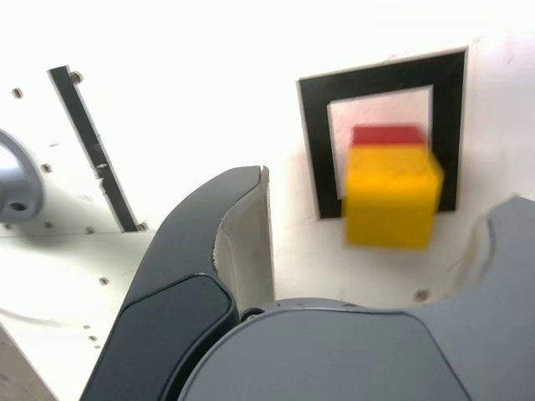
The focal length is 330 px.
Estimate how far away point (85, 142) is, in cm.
27.5
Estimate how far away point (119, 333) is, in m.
0.065
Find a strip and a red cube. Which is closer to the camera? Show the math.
Strip: pixel (93, 150), depth ≈ 27.7 cm
Red cube: pixel (387, 135), depth ≈ 19.4 cm
Compare the depths: 19.4 < 27.7
Closer: red cube
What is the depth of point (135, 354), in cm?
6.1
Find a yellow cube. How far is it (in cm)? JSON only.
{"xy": [392, 196], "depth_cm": 14.4}
